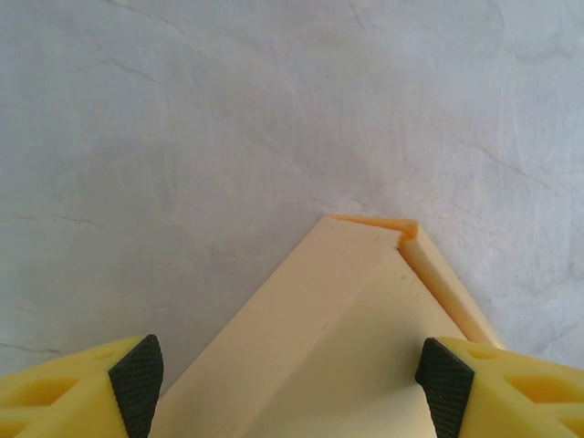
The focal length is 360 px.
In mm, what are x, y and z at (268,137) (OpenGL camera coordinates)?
(-6, 25, -110)

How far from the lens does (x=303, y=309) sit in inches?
3.53

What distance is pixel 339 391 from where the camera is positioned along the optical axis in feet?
0.28

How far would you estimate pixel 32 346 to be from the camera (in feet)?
0.29

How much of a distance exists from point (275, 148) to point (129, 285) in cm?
5.8

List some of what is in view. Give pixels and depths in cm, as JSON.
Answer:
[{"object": "paper box", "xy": [365, 338], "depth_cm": 8.4}]

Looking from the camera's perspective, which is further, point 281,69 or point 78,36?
point 281,69

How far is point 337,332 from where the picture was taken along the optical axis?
80mm

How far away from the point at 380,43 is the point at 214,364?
0.381ft

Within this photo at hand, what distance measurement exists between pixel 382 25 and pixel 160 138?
85 mm

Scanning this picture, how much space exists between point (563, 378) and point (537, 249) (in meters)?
0.13

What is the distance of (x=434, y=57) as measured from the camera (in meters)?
0.13

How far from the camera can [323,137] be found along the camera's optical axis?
0.12m

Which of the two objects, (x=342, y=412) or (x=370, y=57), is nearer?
(x=342, y=412)

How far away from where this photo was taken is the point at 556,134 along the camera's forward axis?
16.9 centimetres

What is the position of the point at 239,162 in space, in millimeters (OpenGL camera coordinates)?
(-14, 17, -107)

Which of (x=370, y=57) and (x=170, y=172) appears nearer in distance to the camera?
(x=170, y=172)

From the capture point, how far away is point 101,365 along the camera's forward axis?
73 millimetres
